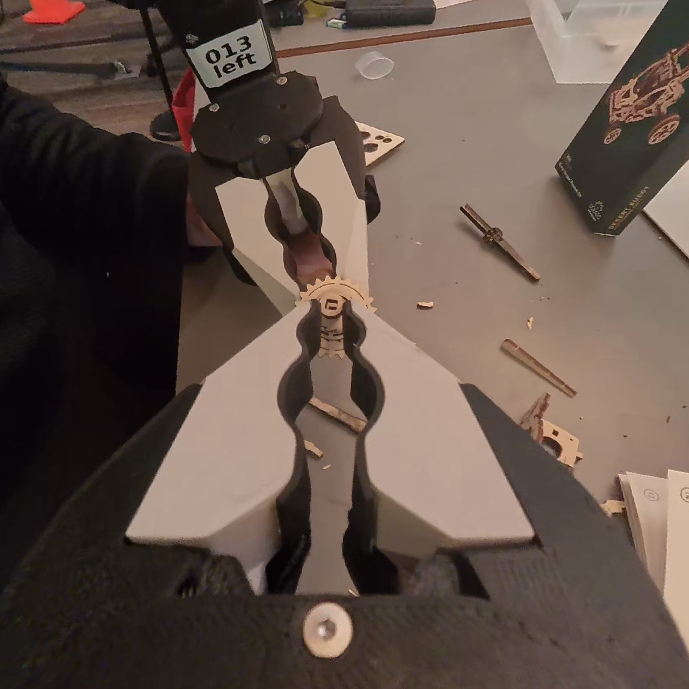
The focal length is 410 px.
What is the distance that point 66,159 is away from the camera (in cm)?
29.6

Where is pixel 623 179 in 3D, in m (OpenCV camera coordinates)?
(0.205, -0.122, 0.313)

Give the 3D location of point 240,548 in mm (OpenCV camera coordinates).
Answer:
(-17, 32, 65)

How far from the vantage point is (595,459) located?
0.239m

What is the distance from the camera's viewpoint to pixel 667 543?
0.608 feet

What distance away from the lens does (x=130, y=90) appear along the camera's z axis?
210.4 centimetres

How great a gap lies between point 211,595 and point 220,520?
0.54 inches

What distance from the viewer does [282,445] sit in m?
0.079

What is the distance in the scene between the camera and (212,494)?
0.226 ft

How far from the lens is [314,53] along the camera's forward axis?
1.902 feet

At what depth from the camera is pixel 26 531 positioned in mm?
230

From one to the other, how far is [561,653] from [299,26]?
792 millimetres

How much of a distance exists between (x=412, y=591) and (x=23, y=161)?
0.376 metres

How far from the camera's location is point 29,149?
0.291 metres

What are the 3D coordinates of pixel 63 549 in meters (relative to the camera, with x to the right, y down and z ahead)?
(-0.042, 0.031, 0.060)

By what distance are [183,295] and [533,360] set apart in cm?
26.0
